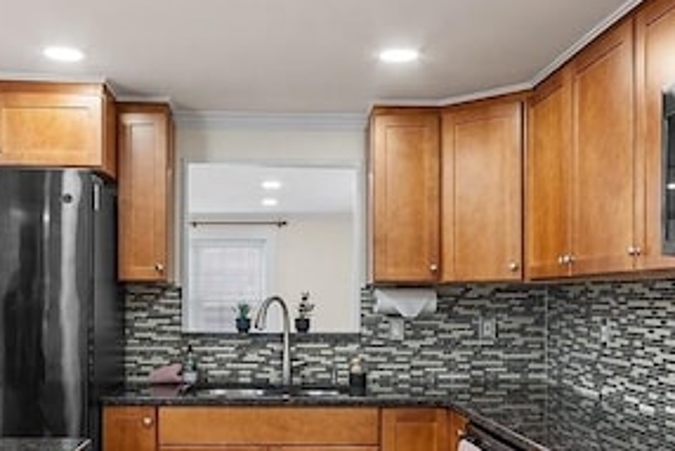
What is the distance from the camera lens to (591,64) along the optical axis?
9.17ft

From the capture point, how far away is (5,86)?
10.4 ft

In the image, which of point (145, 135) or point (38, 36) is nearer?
point (38, 36)

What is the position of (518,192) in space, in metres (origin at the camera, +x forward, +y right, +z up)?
(3.43, 0.77, 0.13)

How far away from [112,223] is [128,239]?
0.39 ft

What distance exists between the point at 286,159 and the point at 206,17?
145 centimetres

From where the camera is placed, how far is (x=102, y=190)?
3.30m

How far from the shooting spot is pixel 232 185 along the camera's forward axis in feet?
12.9

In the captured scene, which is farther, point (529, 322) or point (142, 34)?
point (529, 322)

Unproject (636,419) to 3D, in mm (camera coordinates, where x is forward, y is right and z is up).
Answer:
(2814, 1062, -699)

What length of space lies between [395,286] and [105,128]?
1.57 meters

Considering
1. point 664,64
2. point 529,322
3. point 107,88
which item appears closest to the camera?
point 664,64

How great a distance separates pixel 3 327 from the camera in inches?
117

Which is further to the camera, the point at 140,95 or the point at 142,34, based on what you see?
the point at 140,95

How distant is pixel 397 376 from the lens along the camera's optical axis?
390cm

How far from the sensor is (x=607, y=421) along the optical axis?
273 centimetres

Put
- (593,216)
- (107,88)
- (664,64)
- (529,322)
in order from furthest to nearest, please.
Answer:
(529,322) → (107,88) → (593,216) → (664,64)

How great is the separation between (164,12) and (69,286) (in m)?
1.18

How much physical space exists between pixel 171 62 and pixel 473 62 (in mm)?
1178

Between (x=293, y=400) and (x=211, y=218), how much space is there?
1.10m

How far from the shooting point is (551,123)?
3173 mm

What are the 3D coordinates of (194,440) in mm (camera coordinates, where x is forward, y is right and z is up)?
(3252, -620, -929)

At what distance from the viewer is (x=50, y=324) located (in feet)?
9.91
